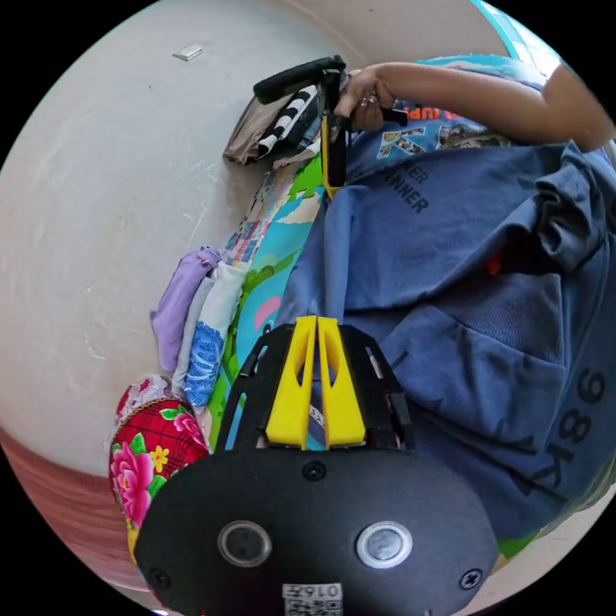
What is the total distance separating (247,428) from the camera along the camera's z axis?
6.1 centimetres

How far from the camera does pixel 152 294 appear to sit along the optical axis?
636mm

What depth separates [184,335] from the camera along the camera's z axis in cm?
47.9

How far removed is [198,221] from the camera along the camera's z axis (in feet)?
2.22

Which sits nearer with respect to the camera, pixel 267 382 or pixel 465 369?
pixel 267 382

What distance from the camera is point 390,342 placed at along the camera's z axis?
0.18 metres

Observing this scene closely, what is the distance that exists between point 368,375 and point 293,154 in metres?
0.69

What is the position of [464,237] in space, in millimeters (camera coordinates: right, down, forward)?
(155, -72, 150)

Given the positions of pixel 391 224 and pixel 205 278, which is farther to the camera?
pixel 205 278

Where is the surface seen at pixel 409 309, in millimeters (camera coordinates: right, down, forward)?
(103, 1, 183)

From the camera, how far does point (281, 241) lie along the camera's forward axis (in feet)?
1.47

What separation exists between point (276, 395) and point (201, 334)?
46.1cm

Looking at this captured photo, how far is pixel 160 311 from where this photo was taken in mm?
553

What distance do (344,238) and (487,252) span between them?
0.16m

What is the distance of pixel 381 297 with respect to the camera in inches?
8.08

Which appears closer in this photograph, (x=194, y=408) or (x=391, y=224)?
(x=391, y=224)

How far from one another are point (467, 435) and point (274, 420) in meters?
0.16

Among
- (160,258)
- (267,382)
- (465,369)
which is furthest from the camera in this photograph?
(160,258)

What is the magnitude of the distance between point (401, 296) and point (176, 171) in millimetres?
870

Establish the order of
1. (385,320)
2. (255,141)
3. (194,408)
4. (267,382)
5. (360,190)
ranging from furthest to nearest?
(194,408) > (255,141) > (360,190) > (385,320) > (267,382)

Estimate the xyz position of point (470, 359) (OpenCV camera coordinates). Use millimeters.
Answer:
(119, 37, 111)

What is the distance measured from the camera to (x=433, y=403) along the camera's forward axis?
0.415 ft

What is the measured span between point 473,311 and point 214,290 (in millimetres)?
511
